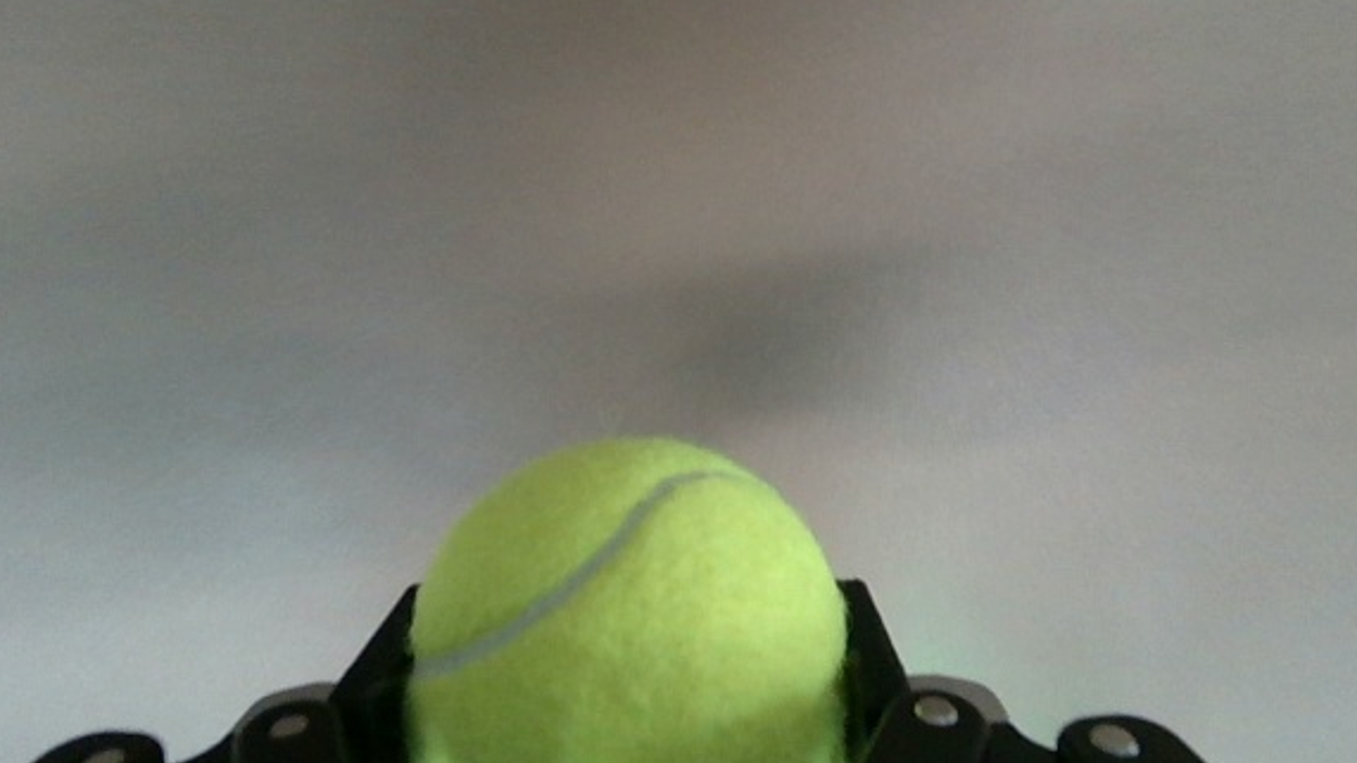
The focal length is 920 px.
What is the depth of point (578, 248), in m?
0.175
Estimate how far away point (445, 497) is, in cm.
22.8
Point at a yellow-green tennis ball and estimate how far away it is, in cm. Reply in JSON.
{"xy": [630, 616], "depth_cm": 10.7}
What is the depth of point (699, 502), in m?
0.119
